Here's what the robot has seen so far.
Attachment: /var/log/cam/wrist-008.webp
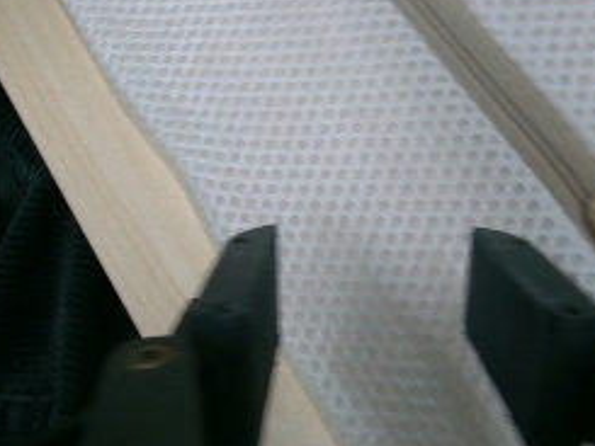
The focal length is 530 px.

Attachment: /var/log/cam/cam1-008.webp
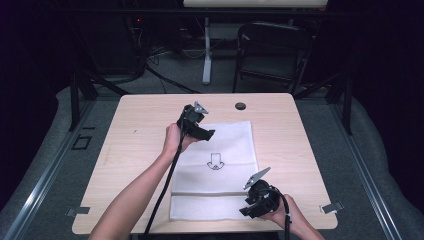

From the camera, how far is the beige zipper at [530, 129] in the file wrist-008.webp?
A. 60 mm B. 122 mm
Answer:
B. 122 mm
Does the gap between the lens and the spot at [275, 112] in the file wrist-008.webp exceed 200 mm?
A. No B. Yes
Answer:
A. No
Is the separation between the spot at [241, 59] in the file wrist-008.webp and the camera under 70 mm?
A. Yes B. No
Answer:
B. No
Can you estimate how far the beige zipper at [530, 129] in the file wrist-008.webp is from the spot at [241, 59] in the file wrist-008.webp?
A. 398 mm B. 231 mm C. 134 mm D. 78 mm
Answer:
D. 78 mm
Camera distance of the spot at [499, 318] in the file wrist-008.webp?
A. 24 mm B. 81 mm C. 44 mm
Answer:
B. 81 mm
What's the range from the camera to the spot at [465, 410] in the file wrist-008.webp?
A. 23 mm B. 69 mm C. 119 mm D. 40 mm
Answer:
C. 119 mm
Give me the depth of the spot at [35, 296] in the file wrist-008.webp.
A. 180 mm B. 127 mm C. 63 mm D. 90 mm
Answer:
A. 180 mm
